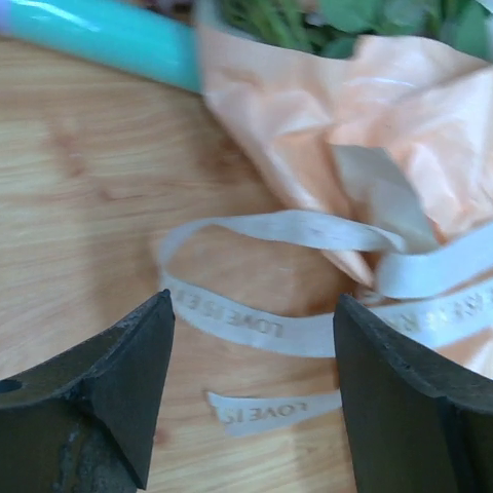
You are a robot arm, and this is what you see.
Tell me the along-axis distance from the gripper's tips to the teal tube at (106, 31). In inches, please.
5.7 in more.

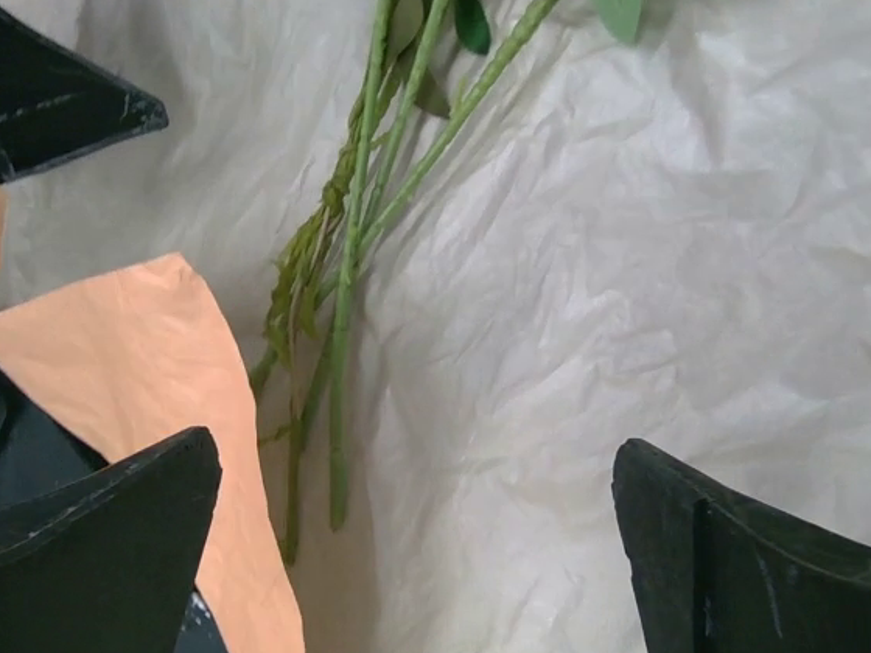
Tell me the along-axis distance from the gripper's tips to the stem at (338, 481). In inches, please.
2.6 in more.

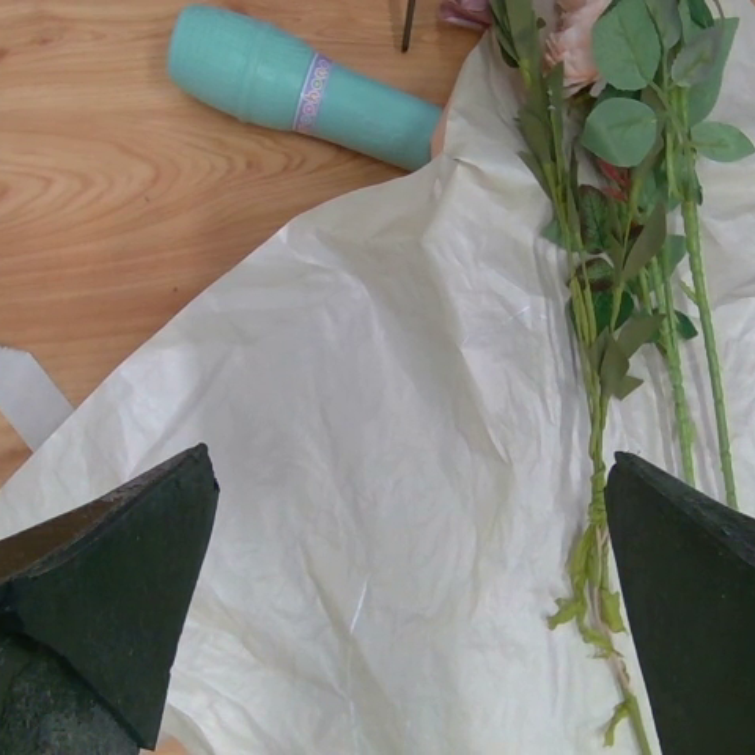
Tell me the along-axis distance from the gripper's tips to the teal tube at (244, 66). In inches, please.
8.6 in more.

